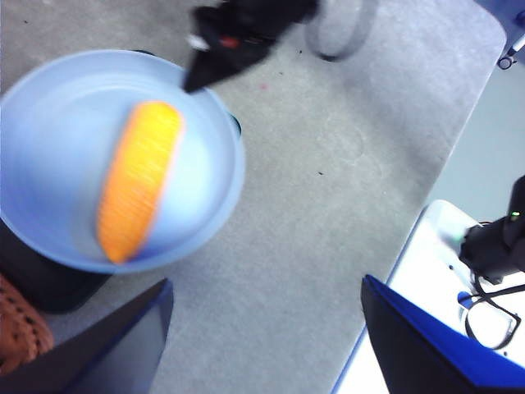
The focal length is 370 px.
For this frame, decide whether the end effector is aligned with the plate at column 208, row 197 to within 5 centimetres. (Y/N)
Answer: N
Tool tip moves 60 centimetres along its heading. Still short of the plate at column 208, row 197 afterwards? (Y/N)
Answer: N
